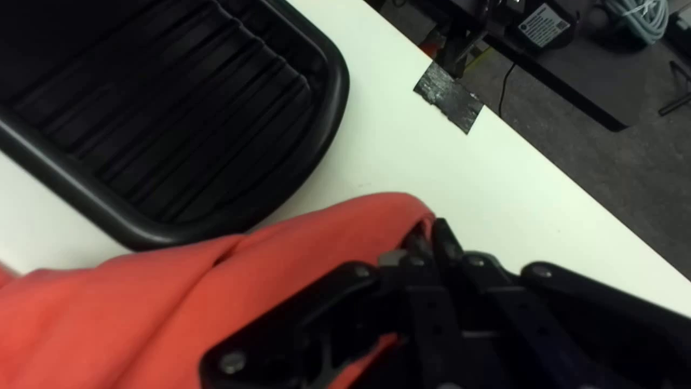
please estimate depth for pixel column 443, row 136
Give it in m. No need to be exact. 0.26 m
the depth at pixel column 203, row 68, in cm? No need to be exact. 22 cm
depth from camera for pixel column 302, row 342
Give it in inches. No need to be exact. 4 in
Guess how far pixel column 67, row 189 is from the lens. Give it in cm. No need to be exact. 16 cm
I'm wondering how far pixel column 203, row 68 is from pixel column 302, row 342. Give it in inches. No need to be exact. 7 in
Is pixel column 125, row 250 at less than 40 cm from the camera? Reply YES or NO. YES
